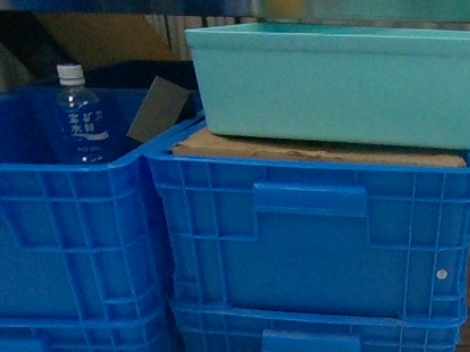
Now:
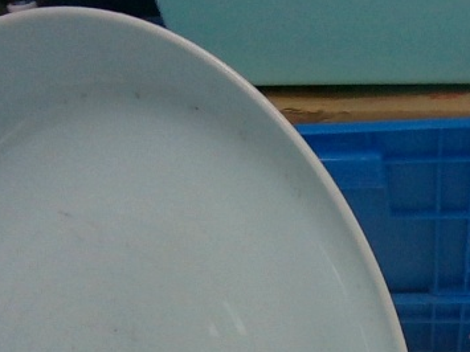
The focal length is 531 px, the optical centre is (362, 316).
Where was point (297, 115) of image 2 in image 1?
[299, 156]
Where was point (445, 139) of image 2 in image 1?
[418, 181]
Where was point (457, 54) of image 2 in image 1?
[430, 124]
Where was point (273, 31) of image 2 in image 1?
[285, 94]
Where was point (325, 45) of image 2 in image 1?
[325, 109]
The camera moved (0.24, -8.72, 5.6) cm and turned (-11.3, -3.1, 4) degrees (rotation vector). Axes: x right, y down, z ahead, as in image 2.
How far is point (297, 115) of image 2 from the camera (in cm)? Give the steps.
In image 1: (299, 156)
Lens distortion: small
Without the rotation = (299, 156) rotated by (11.3, 3.1, -4) degrees = (308, 39)
Disparity in y = 39 − 115 = -76 px
Pixels from centre = 39 − 316 = -277 px
Depth = (focal length × move down − pixels from centre × move ahead) ÷ disparity = (531 × (-8.72) − (-277) × 5.6) ÷ (-76) = (-4630.32 − (-1551.2)) ÷ (-76) = -3079.12 ÷ (-76) = 40.5 cm
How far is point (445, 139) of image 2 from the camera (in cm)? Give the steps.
In image 1: (418, 181)
Lens distortion: small
Without the rotation = (418, 181) rotated by (11.3, 3.1, -4) degrees = (438, 56)
Disparity in y = 56 − 139 = -83 px
Pixels from centre = 56 − 316 = -260 px
Depth = (focal length × move down − pixels from centre × move ahead) ÷ disparity = (531 × (-8.72) − (-260) × 5.6) ÷ (-83) = (-4630.32 − (-1456)) ÷ (-83) = -3174.32 ÷ (-83) = 38.2 cm
